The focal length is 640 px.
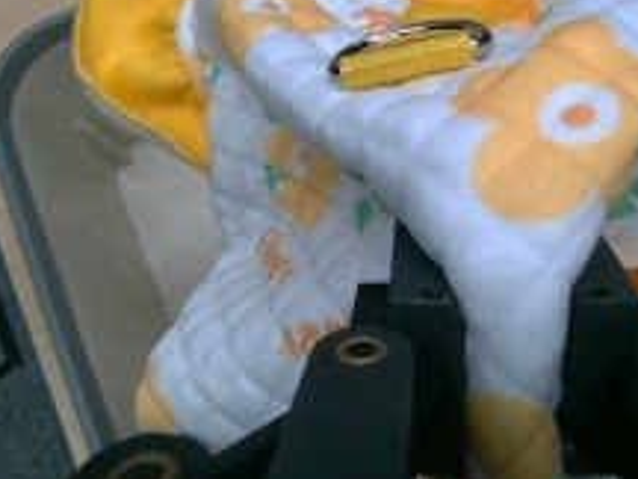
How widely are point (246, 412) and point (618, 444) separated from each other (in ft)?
0.228

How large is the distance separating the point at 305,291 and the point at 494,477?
5.2 cm

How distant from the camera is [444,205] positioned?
0.259ft

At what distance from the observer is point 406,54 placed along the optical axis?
95mm

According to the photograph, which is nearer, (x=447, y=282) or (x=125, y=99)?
(x=447, y=282)

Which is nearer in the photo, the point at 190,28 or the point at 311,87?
the point at 311,87

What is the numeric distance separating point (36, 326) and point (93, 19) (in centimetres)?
20.7

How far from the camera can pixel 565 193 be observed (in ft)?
0.244

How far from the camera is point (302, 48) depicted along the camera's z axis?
10.5 centimetres

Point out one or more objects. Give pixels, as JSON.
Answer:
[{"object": "metal ring", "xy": [409, 57]}]

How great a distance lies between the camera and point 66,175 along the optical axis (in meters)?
0.302

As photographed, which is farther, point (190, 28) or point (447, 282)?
point (190, 28)

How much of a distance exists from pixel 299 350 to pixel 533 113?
2.38 inches

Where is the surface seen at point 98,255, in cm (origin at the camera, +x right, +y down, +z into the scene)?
(-9.3, 0.7, 29.4)

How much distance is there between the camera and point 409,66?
0.312ft

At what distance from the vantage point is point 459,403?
0.265ft

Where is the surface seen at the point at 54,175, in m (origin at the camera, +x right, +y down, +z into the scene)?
(-0.110, -0.027, 0.292)

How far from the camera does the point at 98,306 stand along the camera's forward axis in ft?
0.888
